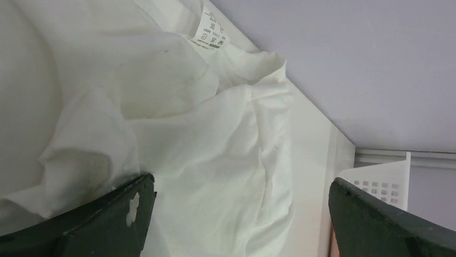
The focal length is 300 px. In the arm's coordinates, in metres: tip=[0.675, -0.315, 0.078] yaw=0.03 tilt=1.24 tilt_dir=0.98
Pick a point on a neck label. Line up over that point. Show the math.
Neck label: pixel (210, 31)
Where the gripper would land: (200, 182)
Gap right in the picture: about 0.019 m
Gap up in the picture: about 0.088 m
Picture right, in the arm's axes = (cos(yaw), sin(yaw)) = (cos(0.03), sin(0.03)) = (1.000, 0.030)
Picture up, in the arm's axes = (-sin(yaw), cos(yaw)) = (-0.030, 1.000)
Move = gap right * picture right + gap up * picture up = 0.019 * (1.000, 0.030) + 0.088 * (-0.030, 1.000) = (0.016, 0.089) m
Goal = tip + move = (0.675, -0.315) + (0.016, 0.089) = (0.691, -0.226) m
Length of the move = sqrt(0.016^2 + 0.089^2) = 0.090 m
Lined up before moving (within 0.02 m)? 0.090 >= 0.02, so no
